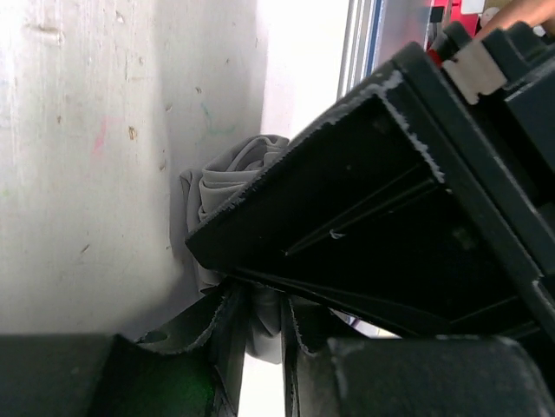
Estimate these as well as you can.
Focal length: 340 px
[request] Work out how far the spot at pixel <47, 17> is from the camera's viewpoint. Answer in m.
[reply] Depth: 0.069 m.
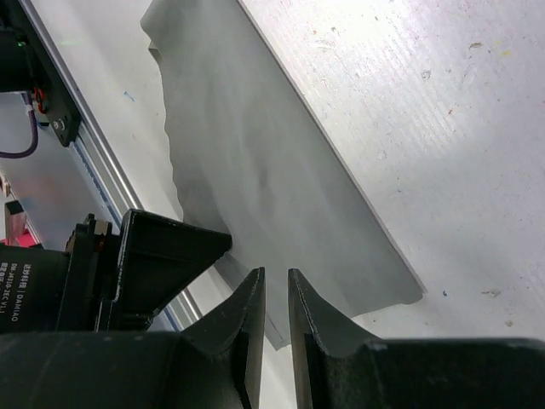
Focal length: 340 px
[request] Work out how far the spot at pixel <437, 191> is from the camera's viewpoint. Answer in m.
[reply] Depth: 0.146 m.
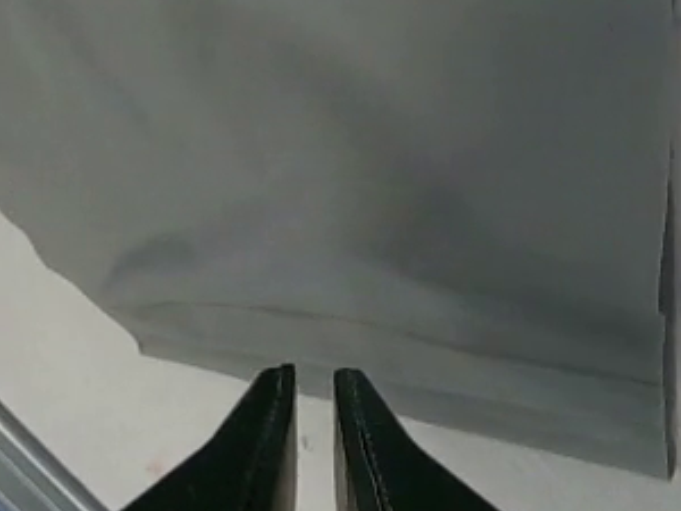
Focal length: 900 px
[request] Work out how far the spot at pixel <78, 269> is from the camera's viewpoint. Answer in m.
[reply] Depth: 0.238 m.
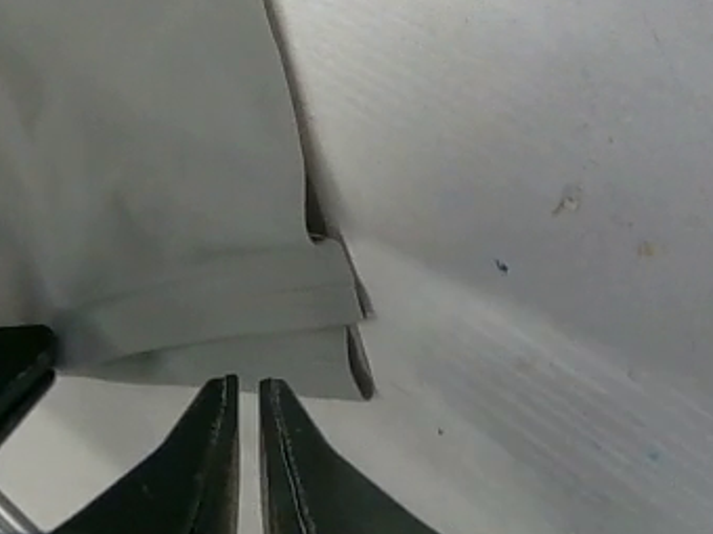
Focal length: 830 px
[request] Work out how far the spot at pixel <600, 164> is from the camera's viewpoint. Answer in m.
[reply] Depth: 0.147 m.
